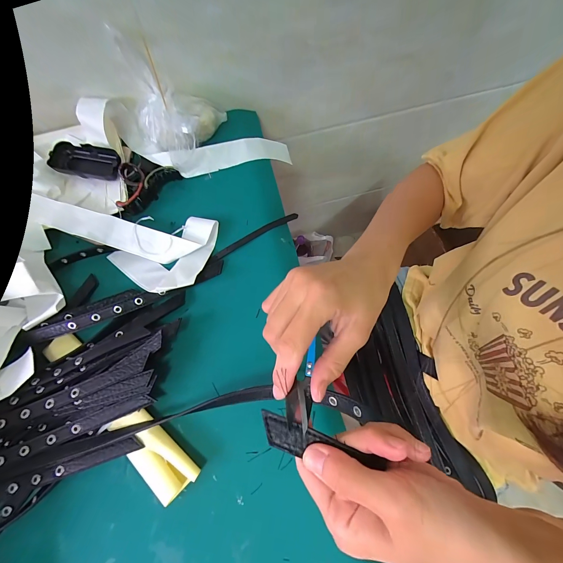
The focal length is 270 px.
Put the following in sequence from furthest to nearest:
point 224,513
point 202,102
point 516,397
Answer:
point 202,102
point 224,513
point 516,397

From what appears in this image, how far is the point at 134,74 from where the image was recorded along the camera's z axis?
419 millimetres

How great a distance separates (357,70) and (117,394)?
64.2 cm

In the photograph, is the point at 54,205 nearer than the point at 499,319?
No

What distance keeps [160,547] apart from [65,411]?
0.634ft

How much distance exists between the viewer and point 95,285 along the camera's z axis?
1.343 ft

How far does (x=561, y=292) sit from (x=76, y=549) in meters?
0.541

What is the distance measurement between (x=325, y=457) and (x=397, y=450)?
42mm

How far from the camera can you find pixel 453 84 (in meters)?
0.638

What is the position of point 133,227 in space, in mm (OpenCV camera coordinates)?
(-229, -83, 415)

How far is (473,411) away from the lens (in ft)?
1.057

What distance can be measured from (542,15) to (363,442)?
966 millimetres

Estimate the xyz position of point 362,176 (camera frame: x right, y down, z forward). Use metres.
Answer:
(0.262, -0.338, 0.863)

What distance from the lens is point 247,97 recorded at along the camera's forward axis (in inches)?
21.31

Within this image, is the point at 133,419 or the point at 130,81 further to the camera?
the point at 130,81

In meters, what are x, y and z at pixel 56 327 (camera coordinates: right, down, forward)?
(-0.308, 0.063, 0.366)

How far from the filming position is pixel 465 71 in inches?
24.17

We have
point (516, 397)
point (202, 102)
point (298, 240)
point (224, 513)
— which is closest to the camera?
point (516, 397)

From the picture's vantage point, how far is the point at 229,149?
48.1 centimetres

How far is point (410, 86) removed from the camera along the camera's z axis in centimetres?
58.5

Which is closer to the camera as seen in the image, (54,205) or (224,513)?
(224,513)

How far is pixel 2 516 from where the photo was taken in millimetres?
317

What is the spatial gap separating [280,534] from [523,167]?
45.1 cm
